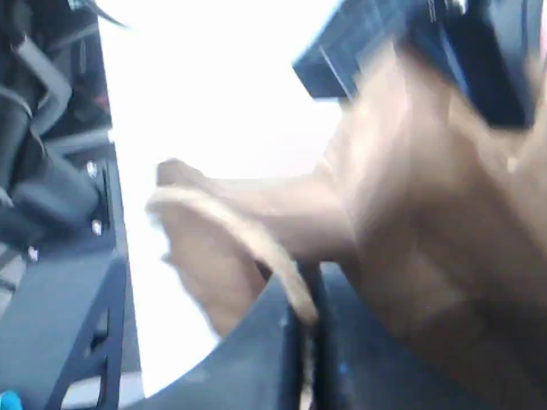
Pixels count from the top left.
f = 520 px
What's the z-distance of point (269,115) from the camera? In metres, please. 0.572
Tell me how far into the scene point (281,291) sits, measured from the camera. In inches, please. 3.9
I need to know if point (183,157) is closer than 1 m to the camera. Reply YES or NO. YES.
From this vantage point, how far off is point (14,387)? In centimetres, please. 58.5
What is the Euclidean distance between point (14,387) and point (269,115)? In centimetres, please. 39.7
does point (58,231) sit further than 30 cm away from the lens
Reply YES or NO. YES.
